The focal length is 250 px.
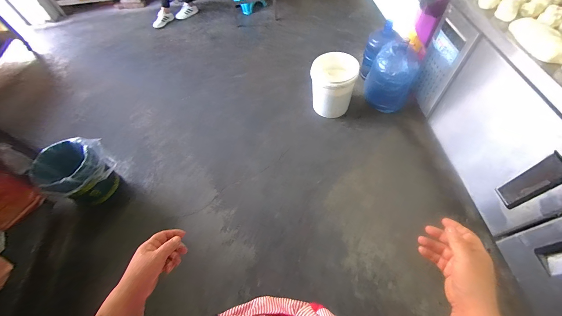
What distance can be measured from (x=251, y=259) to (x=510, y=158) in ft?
4.262

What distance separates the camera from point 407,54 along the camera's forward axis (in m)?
1.536

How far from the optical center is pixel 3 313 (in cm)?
116.8

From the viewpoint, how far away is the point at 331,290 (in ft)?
4.161

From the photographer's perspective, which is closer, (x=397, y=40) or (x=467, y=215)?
(x=467, y=215)

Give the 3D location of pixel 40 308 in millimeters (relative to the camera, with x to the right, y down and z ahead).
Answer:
(-1244, 779, 1277)

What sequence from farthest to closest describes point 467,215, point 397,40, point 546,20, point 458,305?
point 397,40
point 467,215
point 546,20
point 458,305

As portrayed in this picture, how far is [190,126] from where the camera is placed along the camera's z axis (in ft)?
6.153

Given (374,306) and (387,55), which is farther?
(387,55)

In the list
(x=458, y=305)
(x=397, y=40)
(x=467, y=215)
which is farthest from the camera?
(x=397, y=40)

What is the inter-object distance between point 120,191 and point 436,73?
2.074 metres

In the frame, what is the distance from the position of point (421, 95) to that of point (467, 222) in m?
0.802

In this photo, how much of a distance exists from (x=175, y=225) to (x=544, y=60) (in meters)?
1.847

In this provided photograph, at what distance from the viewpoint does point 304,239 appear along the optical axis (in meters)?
1.410

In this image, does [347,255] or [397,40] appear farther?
[397,40]

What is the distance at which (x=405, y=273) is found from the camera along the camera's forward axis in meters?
1.259

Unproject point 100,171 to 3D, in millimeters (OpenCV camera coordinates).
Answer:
(-1040, 79, 1420)

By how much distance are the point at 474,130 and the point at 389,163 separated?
19.18 inches

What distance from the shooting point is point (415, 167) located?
1.531 m

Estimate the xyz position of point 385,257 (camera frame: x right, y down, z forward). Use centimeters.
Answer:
(56.6, 53.4, 133.0)

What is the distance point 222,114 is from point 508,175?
72.53 inches

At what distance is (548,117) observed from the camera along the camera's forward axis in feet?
2.906

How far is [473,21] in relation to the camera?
1.145 m
